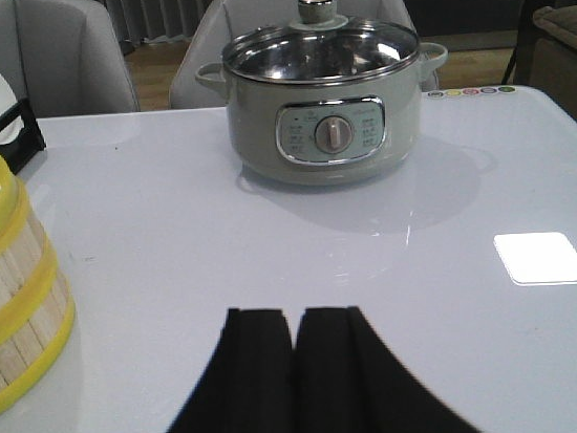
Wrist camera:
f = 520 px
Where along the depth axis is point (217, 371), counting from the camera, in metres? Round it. 0.10
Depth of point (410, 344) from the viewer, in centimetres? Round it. 41
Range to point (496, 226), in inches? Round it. 21
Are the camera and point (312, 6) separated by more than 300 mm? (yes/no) yes
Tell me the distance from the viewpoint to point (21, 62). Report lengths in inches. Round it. 39
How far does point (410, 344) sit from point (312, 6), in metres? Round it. 0.39
